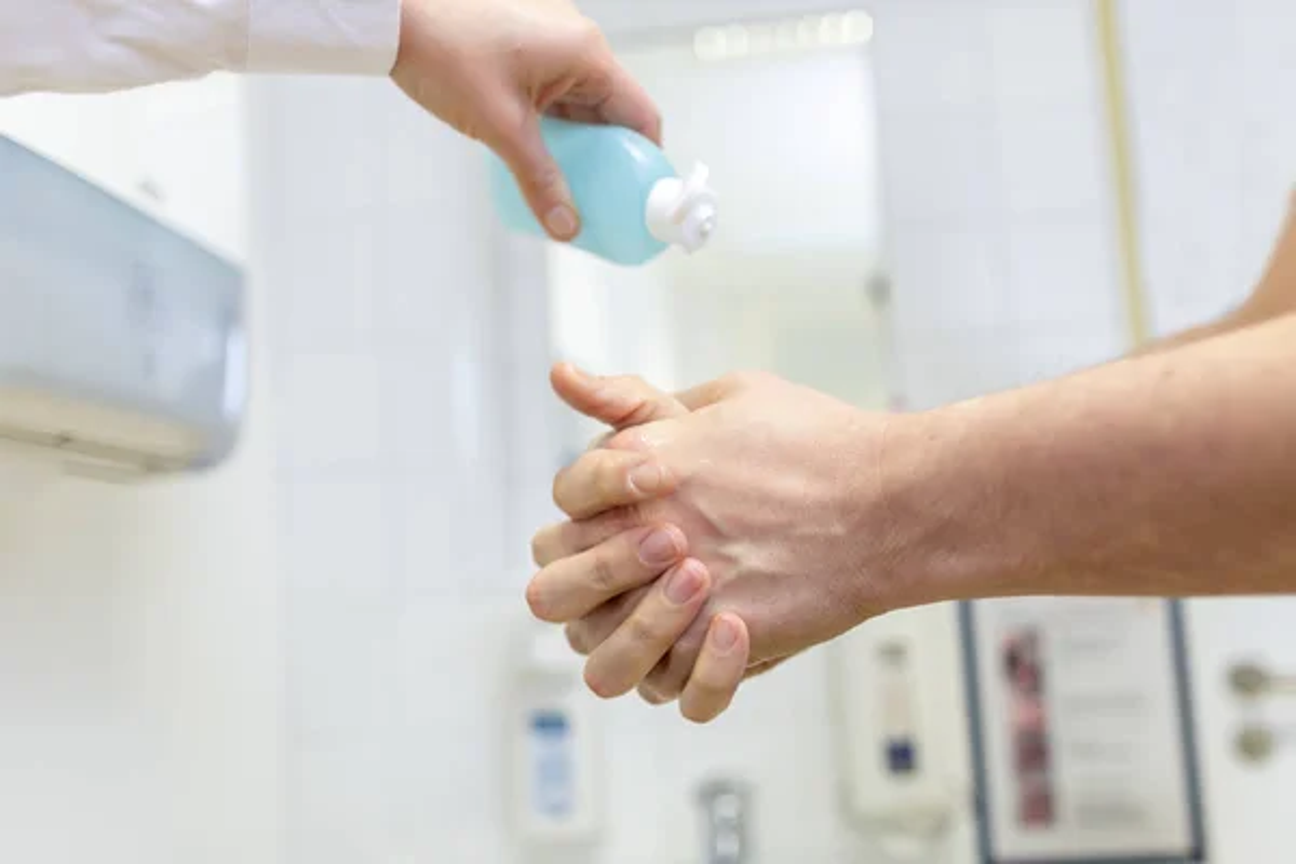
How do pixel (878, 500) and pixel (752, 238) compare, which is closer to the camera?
Pixel (878, 500)

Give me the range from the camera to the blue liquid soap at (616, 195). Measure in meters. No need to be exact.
1.2 m

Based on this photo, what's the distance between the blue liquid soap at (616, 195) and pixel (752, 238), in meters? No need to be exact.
0.6 m

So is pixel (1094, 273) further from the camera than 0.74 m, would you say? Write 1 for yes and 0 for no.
1

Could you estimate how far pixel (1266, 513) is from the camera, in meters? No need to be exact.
1.0 m

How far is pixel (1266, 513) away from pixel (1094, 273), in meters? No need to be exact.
0.8 m

